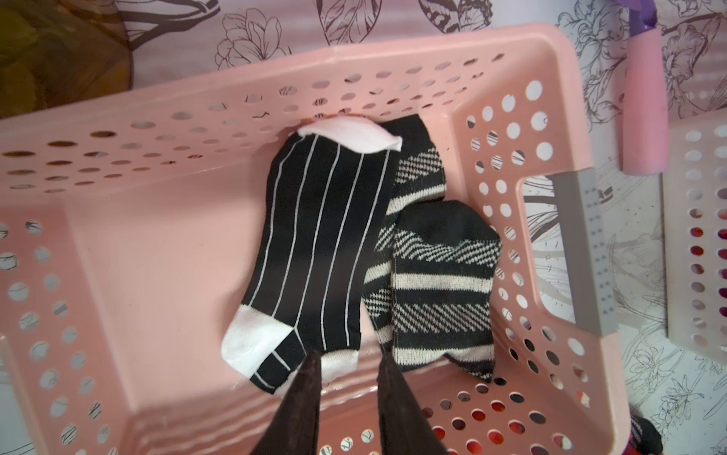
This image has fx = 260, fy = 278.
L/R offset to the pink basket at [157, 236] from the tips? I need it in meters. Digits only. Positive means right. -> -0.125
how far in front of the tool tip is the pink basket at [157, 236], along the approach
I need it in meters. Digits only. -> 0.081
